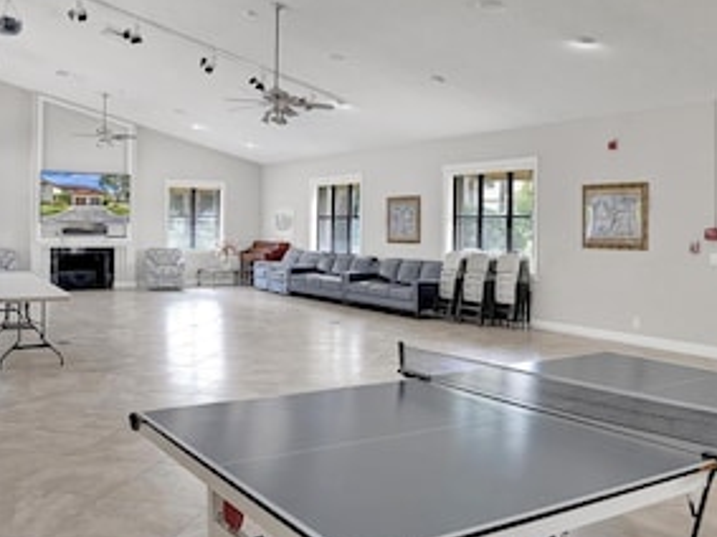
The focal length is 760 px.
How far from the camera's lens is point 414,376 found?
2934 mm

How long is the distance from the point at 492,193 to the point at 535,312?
182cm

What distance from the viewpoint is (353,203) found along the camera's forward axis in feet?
44.7

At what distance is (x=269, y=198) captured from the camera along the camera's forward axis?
16020 millimetres

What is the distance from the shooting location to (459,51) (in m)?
7.41

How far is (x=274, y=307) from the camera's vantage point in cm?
1192

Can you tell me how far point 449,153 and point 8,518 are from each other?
28.3 ft

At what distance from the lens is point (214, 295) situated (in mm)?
13909

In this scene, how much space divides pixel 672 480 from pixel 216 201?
1470 cm

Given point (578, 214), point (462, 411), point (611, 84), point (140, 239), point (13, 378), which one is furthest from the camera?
point (140, 239)

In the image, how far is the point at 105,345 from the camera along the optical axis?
809 centimetres

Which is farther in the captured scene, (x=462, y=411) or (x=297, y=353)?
(x=297, y=353)

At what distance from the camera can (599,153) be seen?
8780 millimetres

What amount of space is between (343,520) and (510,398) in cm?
115

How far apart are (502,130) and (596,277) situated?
7.95ft

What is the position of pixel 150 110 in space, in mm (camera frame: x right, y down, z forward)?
(-3769, -2896, 13623)

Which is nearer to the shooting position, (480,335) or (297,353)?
(297,353)

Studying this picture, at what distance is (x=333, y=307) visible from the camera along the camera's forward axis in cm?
1202

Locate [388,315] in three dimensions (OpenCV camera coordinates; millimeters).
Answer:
(445, 661, 11114)

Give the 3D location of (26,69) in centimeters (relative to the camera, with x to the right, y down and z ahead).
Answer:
(-552, -333, 1245)

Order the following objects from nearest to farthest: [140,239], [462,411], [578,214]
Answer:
[462,411]
[578,214]
[140,239]

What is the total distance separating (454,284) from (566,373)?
7414 millimetres

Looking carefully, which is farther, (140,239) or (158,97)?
(140,239)
